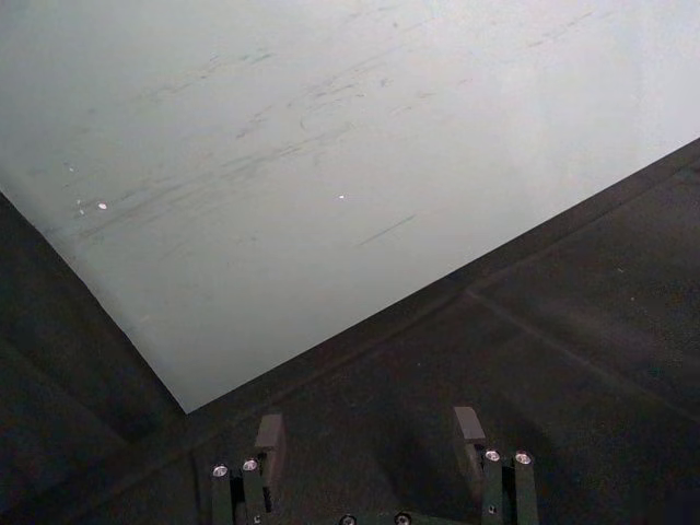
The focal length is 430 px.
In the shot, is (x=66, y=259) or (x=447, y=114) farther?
(x=447, y=114)

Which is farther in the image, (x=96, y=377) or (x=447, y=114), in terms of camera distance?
(x=447, y=114)

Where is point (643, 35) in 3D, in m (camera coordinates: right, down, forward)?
(0.568, -0.428, 0.830)

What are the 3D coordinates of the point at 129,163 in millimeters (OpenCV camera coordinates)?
(-313, -130, 604)

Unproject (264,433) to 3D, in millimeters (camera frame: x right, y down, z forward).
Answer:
(-34, 69, 167)

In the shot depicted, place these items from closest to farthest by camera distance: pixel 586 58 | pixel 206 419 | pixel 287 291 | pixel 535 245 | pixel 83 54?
pixel 206 419 → pixel 535 245 → pixel 83 54 → pixel 287 291 → pixel 586 58

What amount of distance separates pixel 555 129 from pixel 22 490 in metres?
0.987

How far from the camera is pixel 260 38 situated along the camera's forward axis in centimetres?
61.0

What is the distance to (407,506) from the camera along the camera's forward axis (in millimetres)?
258

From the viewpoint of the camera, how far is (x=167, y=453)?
381 mm

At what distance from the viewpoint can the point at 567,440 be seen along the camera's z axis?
259mm

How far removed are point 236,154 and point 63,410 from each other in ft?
1.386

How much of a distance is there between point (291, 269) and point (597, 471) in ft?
1.823

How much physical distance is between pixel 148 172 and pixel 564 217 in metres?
0.550

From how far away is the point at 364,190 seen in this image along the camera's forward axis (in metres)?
0.731

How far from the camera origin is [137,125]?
593 millimetres

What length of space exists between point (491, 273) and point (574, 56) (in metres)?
0.599

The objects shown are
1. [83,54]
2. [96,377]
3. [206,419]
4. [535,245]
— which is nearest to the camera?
[206,419]

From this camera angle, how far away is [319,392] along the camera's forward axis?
0.375 m

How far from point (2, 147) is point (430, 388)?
0.609m

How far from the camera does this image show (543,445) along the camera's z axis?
0.260 metres

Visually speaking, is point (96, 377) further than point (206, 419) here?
Yes

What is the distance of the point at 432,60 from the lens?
27.68 inches
